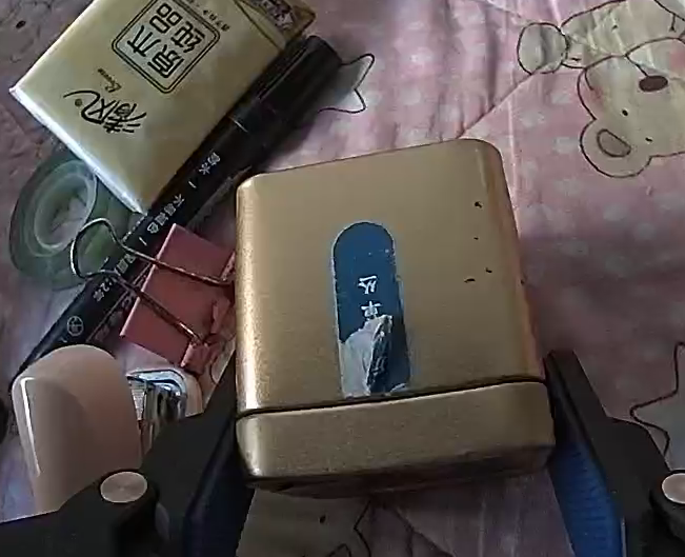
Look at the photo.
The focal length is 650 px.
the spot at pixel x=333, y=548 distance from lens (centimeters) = 13
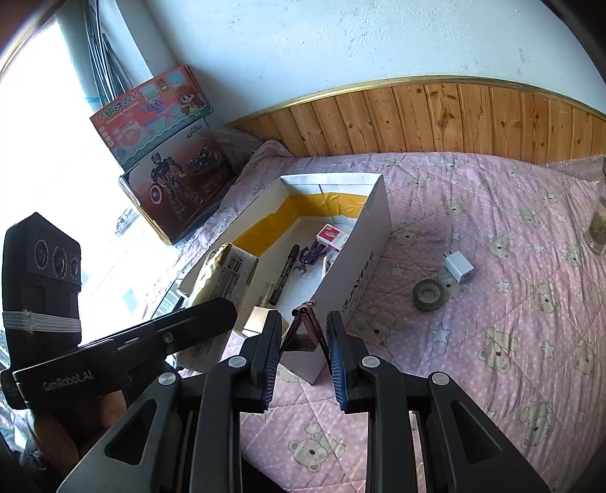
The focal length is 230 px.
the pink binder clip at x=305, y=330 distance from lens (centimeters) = 13
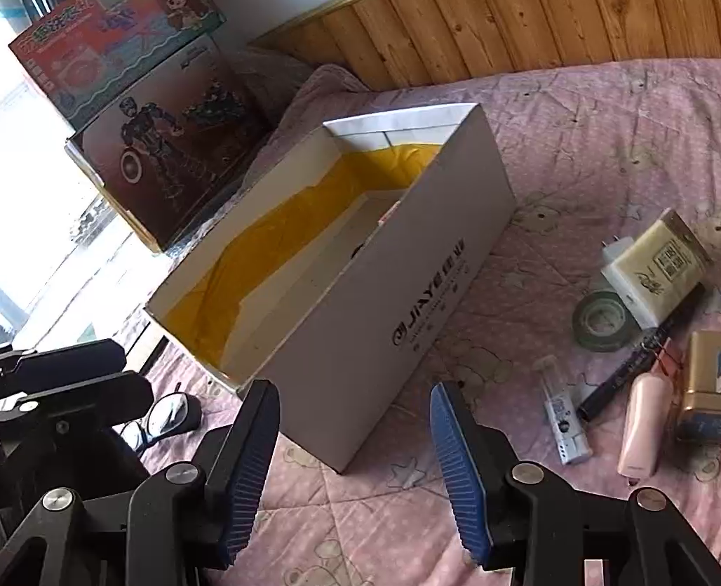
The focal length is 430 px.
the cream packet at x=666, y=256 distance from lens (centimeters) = 24
